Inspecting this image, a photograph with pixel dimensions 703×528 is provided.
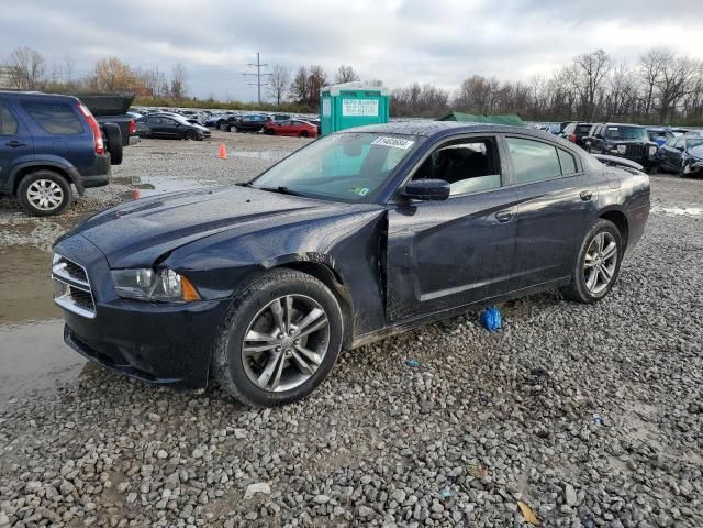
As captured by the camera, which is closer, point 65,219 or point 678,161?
point 65,219

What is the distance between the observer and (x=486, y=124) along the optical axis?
409 cm

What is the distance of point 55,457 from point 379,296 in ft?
6.17

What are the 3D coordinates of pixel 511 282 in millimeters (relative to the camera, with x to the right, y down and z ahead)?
(1189, 135, 4086)

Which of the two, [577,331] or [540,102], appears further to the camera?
[540,102]

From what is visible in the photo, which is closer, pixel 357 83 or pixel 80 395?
pixel 80 395

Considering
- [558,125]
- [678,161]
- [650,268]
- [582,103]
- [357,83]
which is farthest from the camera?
[582,103]

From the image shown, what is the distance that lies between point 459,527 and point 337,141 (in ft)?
9.80

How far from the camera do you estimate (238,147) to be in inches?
1039

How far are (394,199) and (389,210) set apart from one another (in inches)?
4.5

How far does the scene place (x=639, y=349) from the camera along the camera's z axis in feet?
13.0

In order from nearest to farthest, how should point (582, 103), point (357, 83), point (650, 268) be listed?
point (650, 268) → point (357, 83) → point (582, 103)

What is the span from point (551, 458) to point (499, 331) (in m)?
1.59

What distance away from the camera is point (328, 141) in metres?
4.44

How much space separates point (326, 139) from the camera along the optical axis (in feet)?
14.9

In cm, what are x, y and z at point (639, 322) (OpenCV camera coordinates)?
(234, 48, 446)

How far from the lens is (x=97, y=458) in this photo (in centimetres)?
260

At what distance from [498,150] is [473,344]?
1.44 meters

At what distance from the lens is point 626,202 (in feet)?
16.1

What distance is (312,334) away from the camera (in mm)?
3170

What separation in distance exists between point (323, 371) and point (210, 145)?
2588cm

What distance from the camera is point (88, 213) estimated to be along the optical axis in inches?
330

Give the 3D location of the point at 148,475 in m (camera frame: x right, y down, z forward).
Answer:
(-0.92, 0.96, 2.50)
